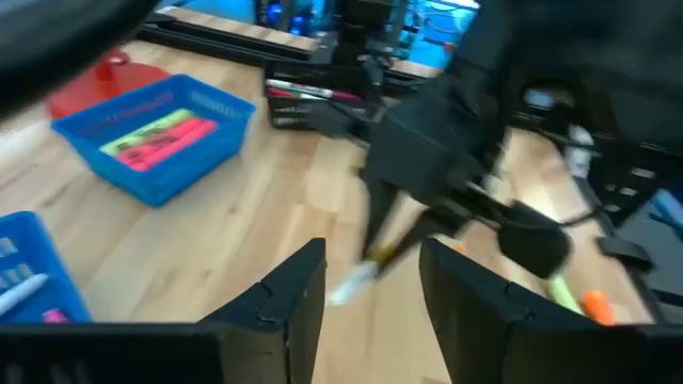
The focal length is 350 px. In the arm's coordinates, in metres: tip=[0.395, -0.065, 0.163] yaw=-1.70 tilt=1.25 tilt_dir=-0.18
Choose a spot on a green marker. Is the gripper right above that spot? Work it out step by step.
Green marker: at (151, 129)
Spot straight below the gripper: below the picture
Gap right in the picture ≈ -0.204 m
Gap up in the picture ≈ 0.260 m
Picture right, in the arm's axes = (cos(yaw), sin(yaw)) = (cos(-1.70), sin(-1.70)) = (-0.129, -0.992)
Picture up, in the arm's axes = (-sin(yaw), cos(yaw)) = (0.992, -0.129)
Move = gap right × picture right + gap up × picture up = -0.204 × (-0.129, -0.992) + 0.260 × (0.992, -0.129) = (0.284, 0.169) m
Target = tip + move = (0.395, -0.065) + (0.284, 0.169) = (0.679, 0.104) m
Length of the move = √(0.284² + 0.169²) = 0.330 m
Lined up (within 0.02 m)? 0.330 ≥ 0.02, so no
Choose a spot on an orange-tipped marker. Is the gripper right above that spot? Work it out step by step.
Orange-tipped marker: at (596, 307)
Spot straight below the gripper: below the picture
Gap right in the picture ≈ 0.244 m
Gap up in the picture ≈ 0.104 m
Picture right, in the arm's axes = (cos(yaw), sin(yaw)) = (cos(-1.70), sin(-1.70)) = (-0.129, -0.992)
Picture up, in the arm's axes = (-sin(yaw), cos(yaw)) = (0.992, -0.129)
Move = gap right × picture right + gap up × picture up = 0.244 × (-0.129, -0.992) + 0.104 × (0.992, -0.129) = (0.072, -0.255) m
Target = tip + move = (0.395, -0.065) + (0.072, -0.255) = (0.467, -0.320) m
Length of the move = √(0.072² + (-0.255)²) = 0.265 m
Lined up (within 0.02 m)? 0.265 ≥ 0.02, so no
